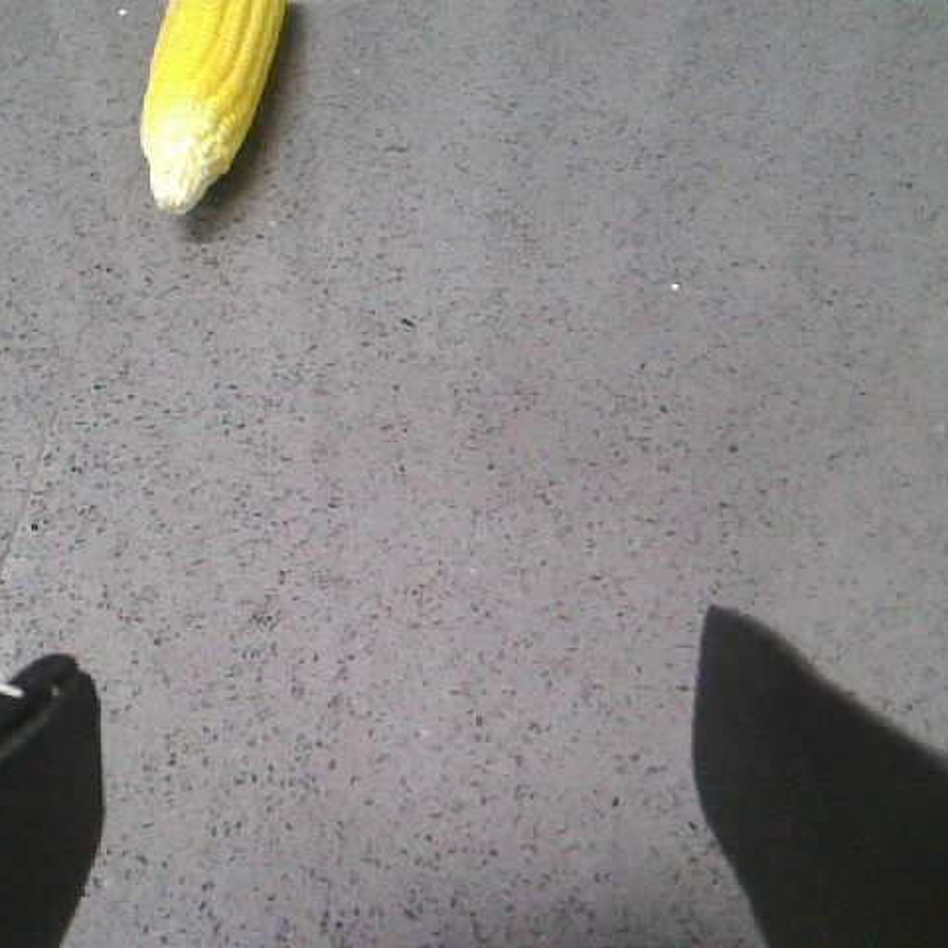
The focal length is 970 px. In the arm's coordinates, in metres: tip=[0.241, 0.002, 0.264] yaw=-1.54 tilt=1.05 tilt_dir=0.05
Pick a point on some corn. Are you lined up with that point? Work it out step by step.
Corn: at (214, 50)
Spot straight below the gripper: below the picture
Offset right in the picture ≈ -0.079 m
Offset up in the picture ≈ 0.345 m
Picture right, in the arm's axes = (cos(yaw), sin(yaw)) = (cos(-1.54), sin(-1.54)) = (0.031, -1.000)
Picture up, in the arm's axes = (-sin(yaw), cos(yaw)) = (1.000, 0.031)
Move = offset right × picture right + offset up × picture up = -0.079 × (0.031, -1.000) + 0.345 × (1.000, 0.031) = (0.343, 0.090) m
New position = tip + move = (0.241, 0.002) + (0.343, 0.090) = (0.584, 0.092) m
Length of the move = √(0.343² + 0.090²) = 0.355 m
Lined up (within 0.02 m)? 0.355 ≥ 0.02, so no
